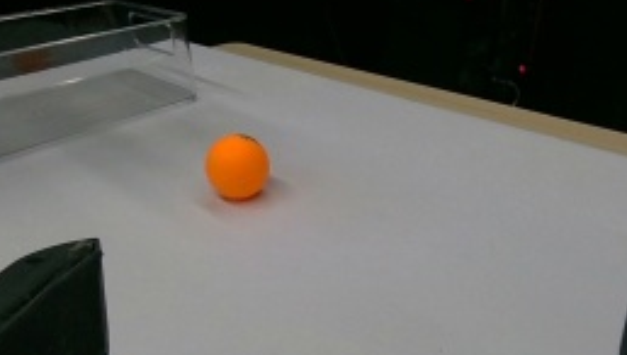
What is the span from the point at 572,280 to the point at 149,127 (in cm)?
34.6

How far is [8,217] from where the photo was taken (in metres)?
0.333

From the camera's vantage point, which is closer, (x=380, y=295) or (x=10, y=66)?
(x=380, y=295)

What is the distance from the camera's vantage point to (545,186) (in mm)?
347

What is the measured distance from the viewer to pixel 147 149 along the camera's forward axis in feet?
1.364

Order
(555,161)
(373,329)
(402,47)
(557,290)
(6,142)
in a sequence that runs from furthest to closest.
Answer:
(402,47), (6,142), (555,161), (557,290), (373,329)

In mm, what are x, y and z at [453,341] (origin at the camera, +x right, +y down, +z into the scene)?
(61, 72, 226)

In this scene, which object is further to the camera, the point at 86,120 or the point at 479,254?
the point at 86,120

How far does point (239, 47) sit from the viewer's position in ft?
2.441

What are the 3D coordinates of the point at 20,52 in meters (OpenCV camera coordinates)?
(-0.209, -0.089, 0.382)

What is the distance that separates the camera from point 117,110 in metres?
0.468

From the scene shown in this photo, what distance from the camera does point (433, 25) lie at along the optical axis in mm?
1352

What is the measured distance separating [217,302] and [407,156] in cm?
19.4

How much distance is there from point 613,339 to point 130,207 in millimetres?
277

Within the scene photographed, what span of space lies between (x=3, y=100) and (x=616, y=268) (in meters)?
0.417

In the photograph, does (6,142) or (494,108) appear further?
(494,108)

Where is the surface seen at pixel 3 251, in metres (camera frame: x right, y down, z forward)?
(-0.178, 0.043, 0.298)

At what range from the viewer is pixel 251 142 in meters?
0.327

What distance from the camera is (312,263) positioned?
0.918 feet

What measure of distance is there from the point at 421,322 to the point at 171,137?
10.94 inches

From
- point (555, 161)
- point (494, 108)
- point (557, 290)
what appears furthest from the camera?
point (494, 108)

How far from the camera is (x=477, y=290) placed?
256mm

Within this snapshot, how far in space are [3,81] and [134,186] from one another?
0.417 ft
